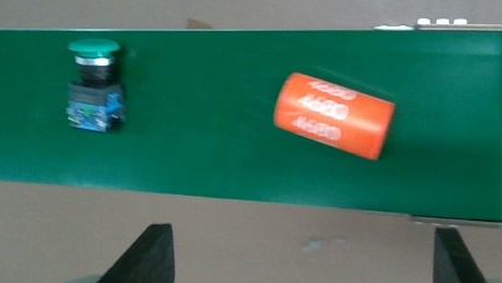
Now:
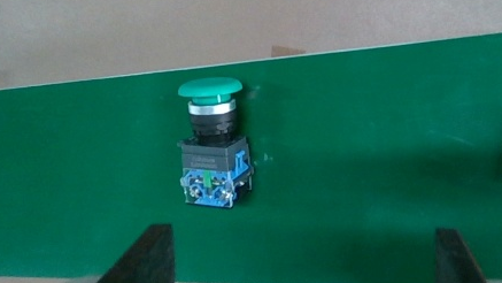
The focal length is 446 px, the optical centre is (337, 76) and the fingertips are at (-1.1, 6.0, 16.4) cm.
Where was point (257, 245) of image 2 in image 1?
[129, 161]
